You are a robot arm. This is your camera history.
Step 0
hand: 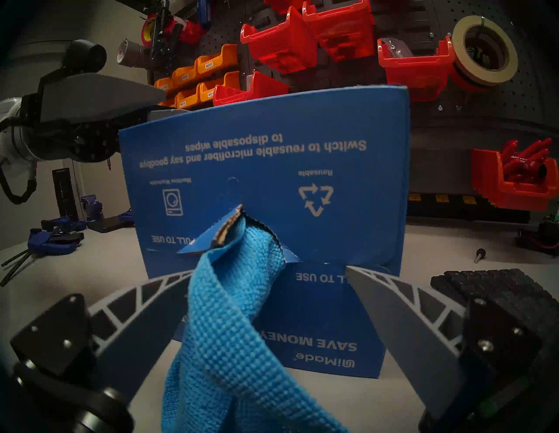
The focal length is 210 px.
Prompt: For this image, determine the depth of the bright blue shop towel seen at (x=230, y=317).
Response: 6.3 centimetres

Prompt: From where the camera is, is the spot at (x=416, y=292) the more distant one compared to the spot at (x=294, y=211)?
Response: No

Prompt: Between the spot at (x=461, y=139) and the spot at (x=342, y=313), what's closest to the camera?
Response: The spot at (x=342, y=313)

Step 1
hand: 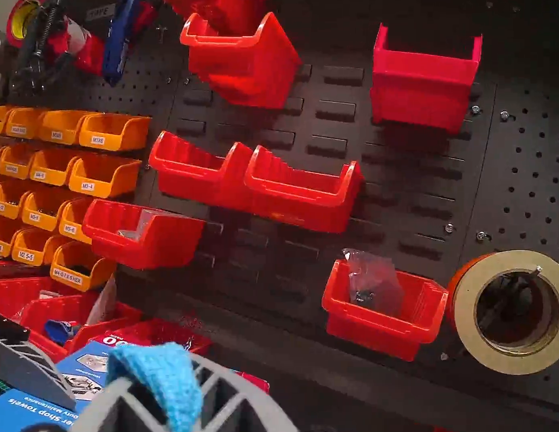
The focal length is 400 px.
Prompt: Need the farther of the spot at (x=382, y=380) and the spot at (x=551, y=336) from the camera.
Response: The spot at (x=382, y=380)

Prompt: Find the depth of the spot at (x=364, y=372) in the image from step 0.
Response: 12.8 centimetres

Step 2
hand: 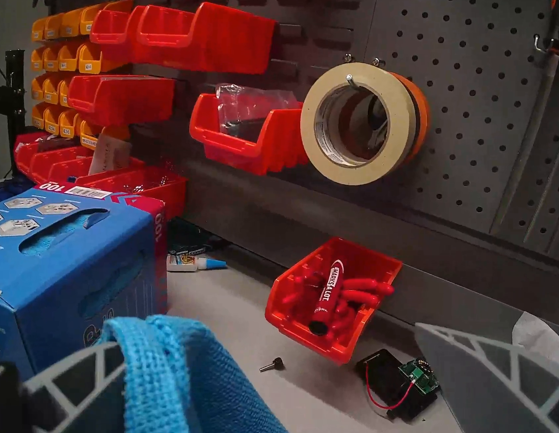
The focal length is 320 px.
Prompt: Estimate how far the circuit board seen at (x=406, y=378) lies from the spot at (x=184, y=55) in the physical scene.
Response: 46.3 centimetres

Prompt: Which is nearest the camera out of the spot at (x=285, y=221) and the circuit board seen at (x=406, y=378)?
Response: The circuit board seen at (x=406, y=378)

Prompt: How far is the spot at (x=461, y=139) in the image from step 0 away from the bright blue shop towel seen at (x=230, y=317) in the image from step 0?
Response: 50.0 centimetres

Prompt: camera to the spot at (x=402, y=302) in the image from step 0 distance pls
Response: 6.7 centimetres

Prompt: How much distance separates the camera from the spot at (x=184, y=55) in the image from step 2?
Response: 37.1 centimetres

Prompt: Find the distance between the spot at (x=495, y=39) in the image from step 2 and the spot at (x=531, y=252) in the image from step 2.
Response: 24.9 centimetres

